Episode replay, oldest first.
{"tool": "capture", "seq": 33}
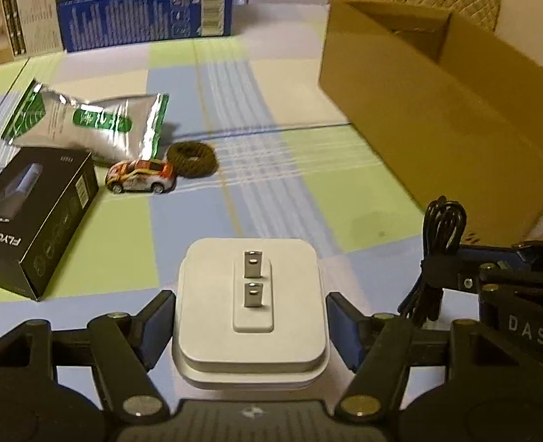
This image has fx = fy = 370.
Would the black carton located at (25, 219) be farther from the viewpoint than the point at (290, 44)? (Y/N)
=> N
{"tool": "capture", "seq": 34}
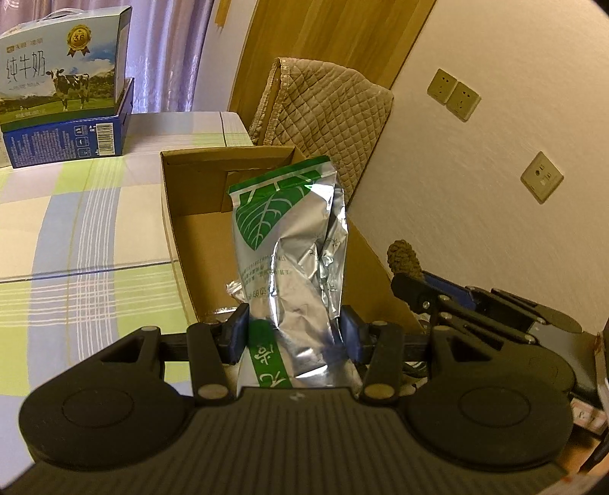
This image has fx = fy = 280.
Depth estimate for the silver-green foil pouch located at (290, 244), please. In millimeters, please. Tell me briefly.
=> Roughly 148 mm.
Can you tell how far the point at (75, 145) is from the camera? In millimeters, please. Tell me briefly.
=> 403 mm, roughly.
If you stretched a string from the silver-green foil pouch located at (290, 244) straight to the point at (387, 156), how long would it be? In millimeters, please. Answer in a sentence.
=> I'd say 841 mm.
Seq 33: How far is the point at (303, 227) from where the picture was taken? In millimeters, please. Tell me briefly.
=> 312 mm, roughly.
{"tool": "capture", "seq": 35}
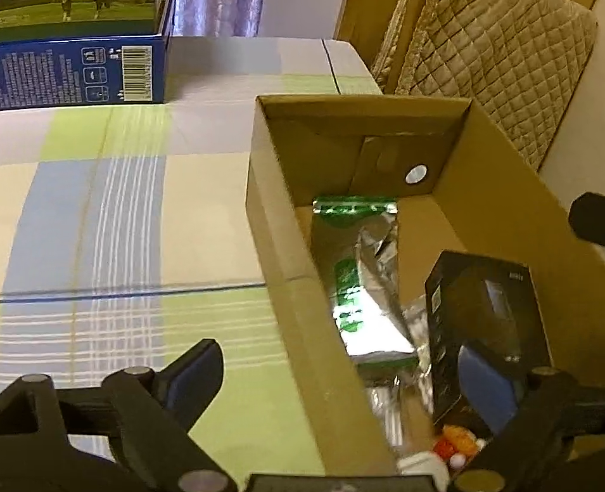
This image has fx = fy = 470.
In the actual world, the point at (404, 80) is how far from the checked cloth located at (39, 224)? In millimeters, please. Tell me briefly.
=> Roughly 583 mm.
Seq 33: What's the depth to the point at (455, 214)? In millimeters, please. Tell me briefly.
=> 189 mm.
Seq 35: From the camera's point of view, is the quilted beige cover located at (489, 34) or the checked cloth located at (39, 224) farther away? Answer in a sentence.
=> It's the quilted beige cover.
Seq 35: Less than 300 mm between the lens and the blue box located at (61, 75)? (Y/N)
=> N
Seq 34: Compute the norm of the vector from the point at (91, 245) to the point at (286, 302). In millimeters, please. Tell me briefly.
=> 371 mm
